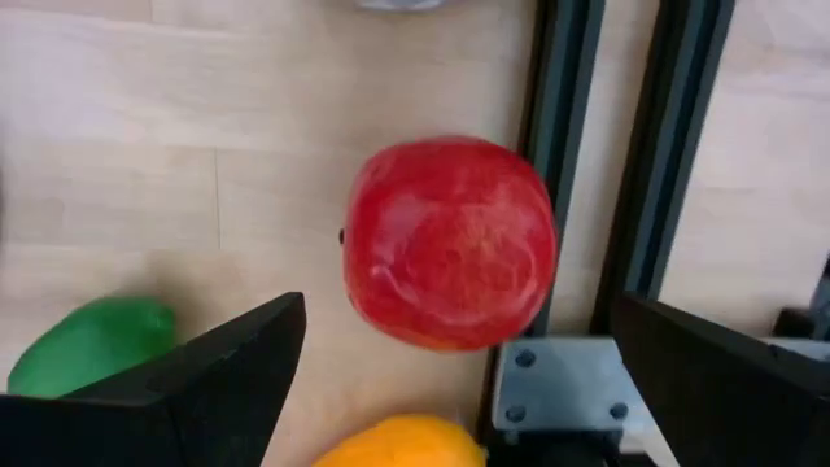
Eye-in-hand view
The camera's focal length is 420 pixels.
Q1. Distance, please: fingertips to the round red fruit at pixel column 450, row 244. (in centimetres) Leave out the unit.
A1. 2.0

